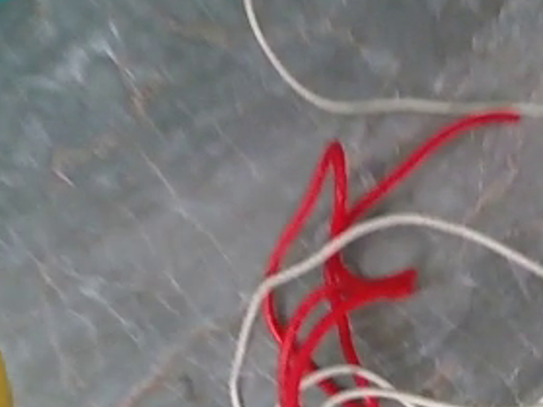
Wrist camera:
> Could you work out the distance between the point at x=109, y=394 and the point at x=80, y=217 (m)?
0.050 m.
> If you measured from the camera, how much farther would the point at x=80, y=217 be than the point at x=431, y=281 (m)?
0.034 m.
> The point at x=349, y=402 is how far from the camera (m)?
0.203 m.
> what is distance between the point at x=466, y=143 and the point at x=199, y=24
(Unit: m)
0.086 m.
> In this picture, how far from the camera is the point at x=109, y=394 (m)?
0.227 m.
